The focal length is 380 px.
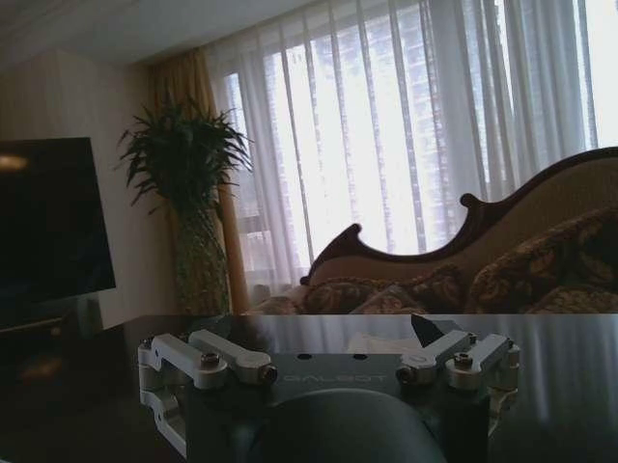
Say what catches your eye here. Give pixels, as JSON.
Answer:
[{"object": "table", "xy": [87, 367]}, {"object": "wad", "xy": [376, 343]}]

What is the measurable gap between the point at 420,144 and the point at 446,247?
81.5 centimetres

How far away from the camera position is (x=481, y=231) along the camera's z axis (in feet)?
5.449

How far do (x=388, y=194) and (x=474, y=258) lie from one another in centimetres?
86.4

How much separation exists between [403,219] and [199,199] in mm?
1240

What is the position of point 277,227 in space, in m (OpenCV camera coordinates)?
(-0.201, -0.051, 2.762)

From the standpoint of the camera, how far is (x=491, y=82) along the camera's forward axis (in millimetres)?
2095

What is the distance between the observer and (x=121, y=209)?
2.643 metres

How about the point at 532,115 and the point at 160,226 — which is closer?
the point at 532,115

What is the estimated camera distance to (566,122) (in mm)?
1979

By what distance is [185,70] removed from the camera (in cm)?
277.0

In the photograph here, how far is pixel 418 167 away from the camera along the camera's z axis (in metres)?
2.297

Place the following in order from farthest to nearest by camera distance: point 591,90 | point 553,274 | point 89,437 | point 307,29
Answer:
point 307,29 → point 591,90 → point 553,274 → point 89,437

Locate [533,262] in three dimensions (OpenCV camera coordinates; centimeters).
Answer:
(82.6, 10.4, 136.3)

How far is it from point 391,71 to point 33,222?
226.7cm

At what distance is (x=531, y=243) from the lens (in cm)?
140.0

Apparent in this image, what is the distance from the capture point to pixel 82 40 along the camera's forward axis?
2.275 meters

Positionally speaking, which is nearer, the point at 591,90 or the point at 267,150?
the point at 591,90
